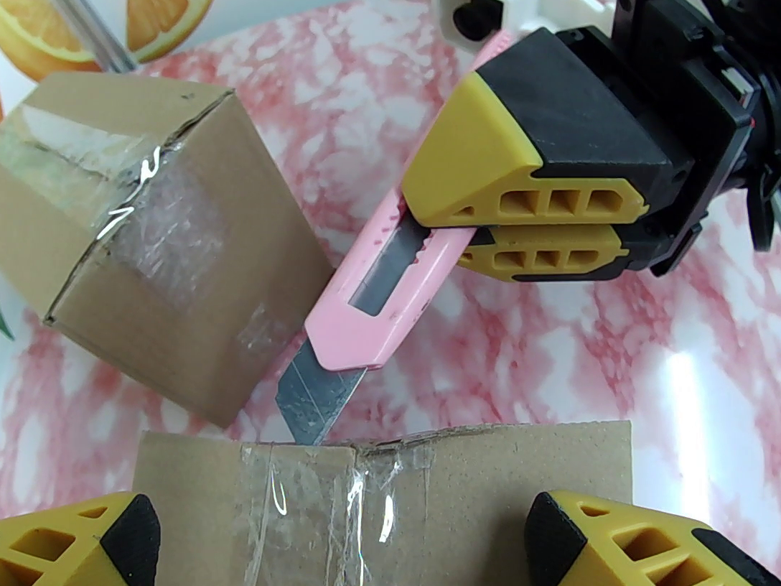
<question>In this photo, would you say the bare blade @ column 311, row 403 is down or up from the pink utility knife @ column 380, row 274?</question>
<answer>Down.</answer>
<question>Looking at this image, if the gripper moves 0.091 meters forward, will the fingertips travel beyond the pink utility knife @ column 380, row 274? Yes or no?</question>
<answer>Yes.</answer>
<question>Please indicate whether the robot's gripper is to the left or right of the pink utility knife @ column 380, row 274 in the image.</question>
<answer>Left.</answer>
